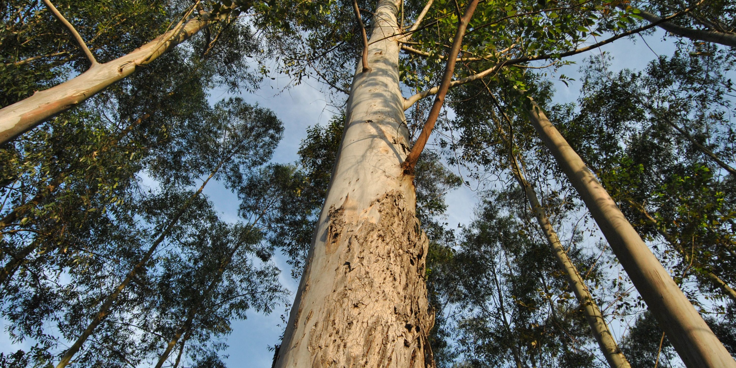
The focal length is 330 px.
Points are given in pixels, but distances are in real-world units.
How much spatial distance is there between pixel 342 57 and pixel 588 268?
5829 mm

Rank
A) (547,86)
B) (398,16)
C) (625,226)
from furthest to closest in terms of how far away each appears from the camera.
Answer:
(547,86), (398,16), (625,226)

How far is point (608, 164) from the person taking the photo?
602 centimetres

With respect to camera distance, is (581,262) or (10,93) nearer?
(10,93)

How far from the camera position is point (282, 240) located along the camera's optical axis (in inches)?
349

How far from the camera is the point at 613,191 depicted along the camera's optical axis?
14.7 ft

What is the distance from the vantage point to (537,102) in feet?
8.84

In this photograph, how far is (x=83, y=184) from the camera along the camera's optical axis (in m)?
4.84

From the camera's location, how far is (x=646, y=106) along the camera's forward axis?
8.20 metres

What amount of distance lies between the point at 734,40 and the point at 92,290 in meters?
9.76

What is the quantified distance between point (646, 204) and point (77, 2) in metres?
9.19

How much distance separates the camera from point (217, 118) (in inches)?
372

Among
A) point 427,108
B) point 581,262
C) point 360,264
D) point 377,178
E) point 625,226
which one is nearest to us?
point 360,264

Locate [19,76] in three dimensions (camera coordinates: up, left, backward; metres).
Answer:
(1.25, 4.02, -3.83)

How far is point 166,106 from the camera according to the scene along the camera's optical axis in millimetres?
7172

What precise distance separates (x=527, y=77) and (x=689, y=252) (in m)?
3.02

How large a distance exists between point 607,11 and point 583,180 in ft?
3.94

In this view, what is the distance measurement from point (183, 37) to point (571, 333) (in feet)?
30.6

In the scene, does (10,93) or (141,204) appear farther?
(141,204)

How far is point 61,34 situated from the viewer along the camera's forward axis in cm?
471

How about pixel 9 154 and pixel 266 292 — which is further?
pixel 266 292

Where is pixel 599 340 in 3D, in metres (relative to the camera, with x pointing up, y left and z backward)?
(-1.68, -2.49, -3.55)

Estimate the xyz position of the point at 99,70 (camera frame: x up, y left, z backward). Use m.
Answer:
(0.80, 1.90, -2.35)
